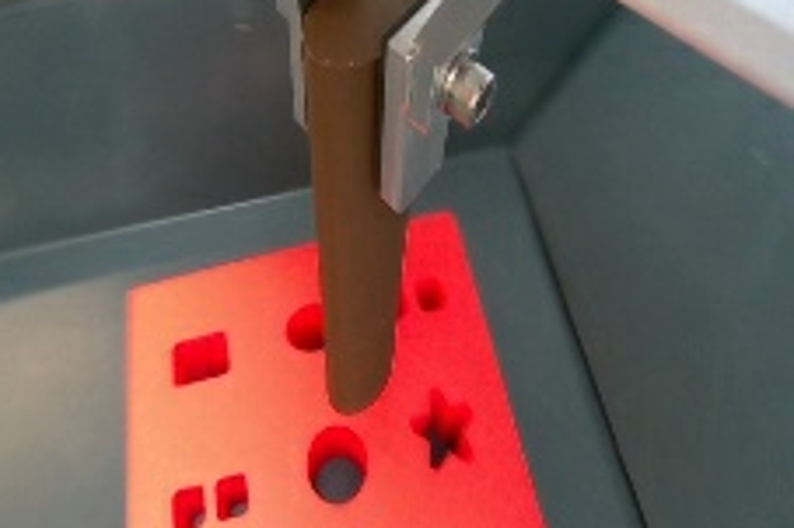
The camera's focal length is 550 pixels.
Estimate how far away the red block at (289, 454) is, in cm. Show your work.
True size ≈ 22.8 cm
Edges: (131, 454), (522, 454)
Apparent size = 522 − 131 = 391 px
Distance from the camera = focal length × true size ÷ apparent size = 550 × 22.8 ÷ 391 = 32.1 cm
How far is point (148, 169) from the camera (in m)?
0.423
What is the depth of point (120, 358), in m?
0.398
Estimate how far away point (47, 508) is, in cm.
35.4
